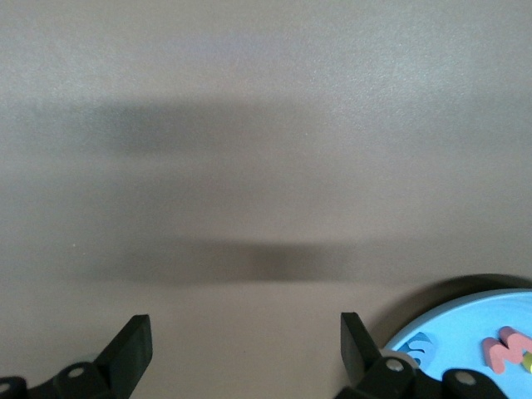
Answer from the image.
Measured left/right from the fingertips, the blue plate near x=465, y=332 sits 15 cm right.
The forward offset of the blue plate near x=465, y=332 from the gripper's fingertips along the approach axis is 6 cm.
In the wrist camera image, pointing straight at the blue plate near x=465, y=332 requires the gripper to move down.
